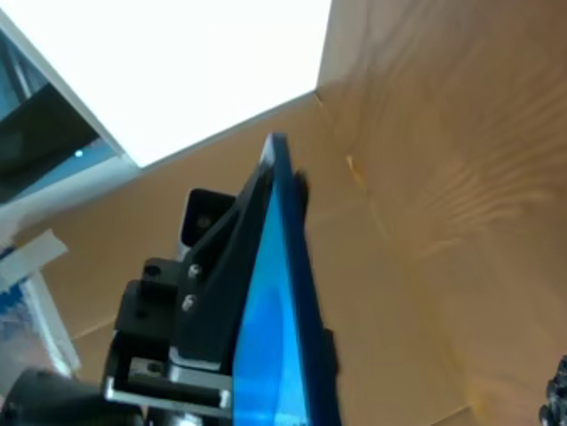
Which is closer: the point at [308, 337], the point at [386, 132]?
the point at [308, 337]

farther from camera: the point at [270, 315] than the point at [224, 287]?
no

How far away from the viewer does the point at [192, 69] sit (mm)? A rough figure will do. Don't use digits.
seven hundred thirty millimetres

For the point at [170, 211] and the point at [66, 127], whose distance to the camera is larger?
the point at [170, 211]

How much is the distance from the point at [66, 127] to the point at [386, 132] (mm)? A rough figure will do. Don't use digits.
four hundred sixty-two millimetres

